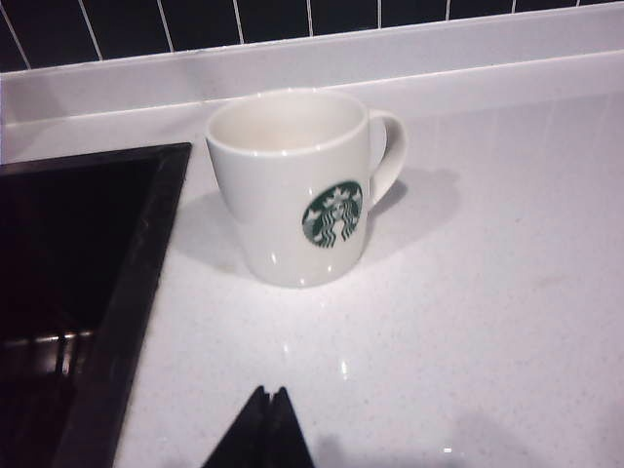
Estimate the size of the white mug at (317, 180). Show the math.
True span ≈ 11.4 cm
Edges: (292, 89), (343, 273)
Span in pixels = √((343 - 292)² + (273 - 89)²) = 191 px
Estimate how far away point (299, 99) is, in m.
0.266
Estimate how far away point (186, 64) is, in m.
0.486
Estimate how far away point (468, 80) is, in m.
0.503
